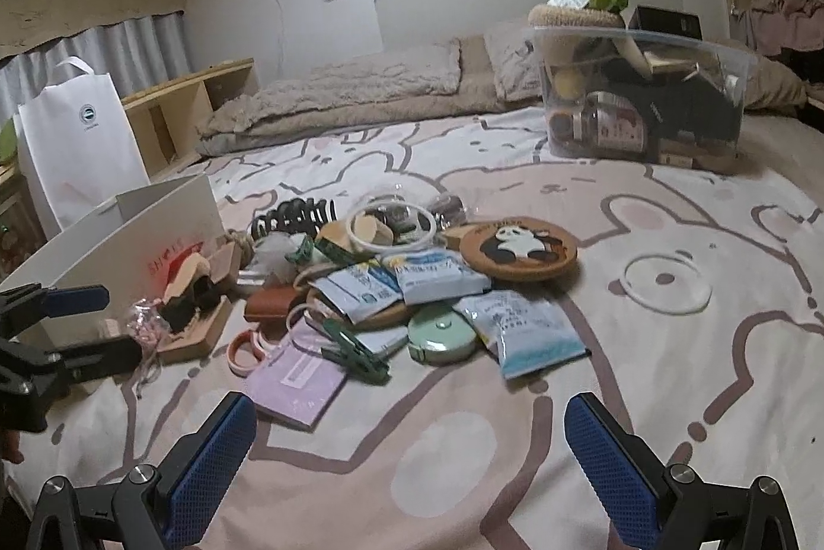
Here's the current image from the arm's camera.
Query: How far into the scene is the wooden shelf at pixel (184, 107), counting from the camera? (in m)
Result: 1.010m
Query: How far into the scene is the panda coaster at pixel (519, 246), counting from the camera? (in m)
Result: 0.280m
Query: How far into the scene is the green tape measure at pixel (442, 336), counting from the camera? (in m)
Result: 0.234m
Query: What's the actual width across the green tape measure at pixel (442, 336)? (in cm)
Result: 4.3cm
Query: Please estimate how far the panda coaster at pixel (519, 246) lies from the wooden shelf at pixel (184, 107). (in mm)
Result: 1319mm
